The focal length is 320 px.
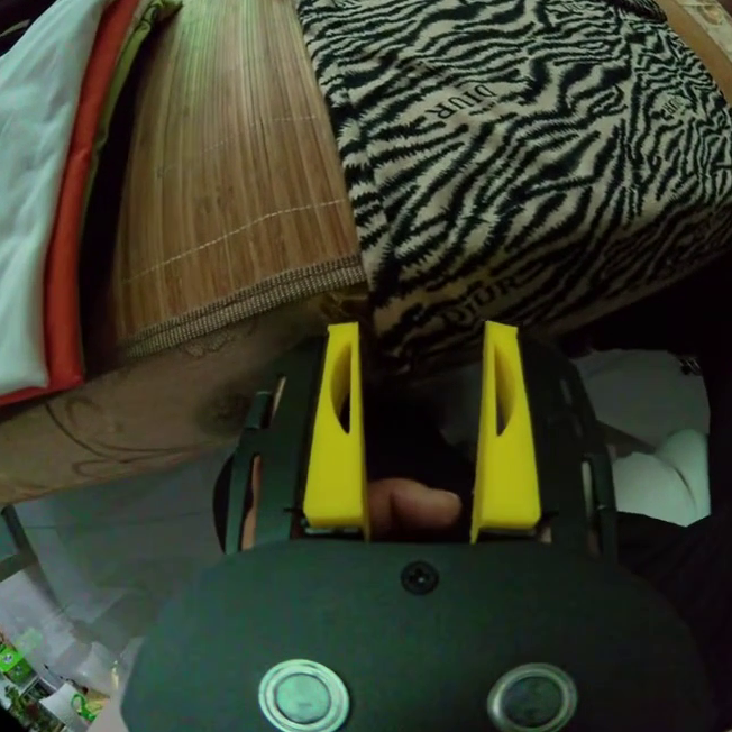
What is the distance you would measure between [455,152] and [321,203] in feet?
0.322

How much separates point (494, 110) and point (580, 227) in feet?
0.371

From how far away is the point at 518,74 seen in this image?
178 millimetres

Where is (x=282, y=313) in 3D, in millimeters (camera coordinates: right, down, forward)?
(-50, -30, 186)

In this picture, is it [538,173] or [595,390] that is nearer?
[538,173]

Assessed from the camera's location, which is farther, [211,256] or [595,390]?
[595,390]

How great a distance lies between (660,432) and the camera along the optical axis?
2.689ft

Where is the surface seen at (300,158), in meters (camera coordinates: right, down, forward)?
(-0.048, -0.134, 0.181)

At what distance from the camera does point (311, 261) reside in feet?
0.587

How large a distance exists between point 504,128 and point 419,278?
0.458 ft

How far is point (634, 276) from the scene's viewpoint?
22.4cm

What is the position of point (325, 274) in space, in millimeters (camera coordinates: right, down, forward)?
(-25, -52, 179)

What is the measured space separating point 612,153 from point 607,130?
0.093ft

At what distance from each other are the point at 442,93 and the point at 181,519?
1.203 meters

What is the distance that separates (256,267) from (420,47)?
0.770ft

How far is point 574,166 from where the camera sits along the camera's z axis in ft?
0.571

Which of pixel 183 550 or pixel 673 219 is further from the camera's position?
pixel 183 550

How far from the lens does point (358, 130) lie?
0.180 m

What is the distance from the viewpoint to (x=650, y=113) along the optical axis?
0.556 feet

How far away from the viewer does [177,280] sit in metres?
0.185

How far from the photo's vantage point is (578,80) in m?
0.176
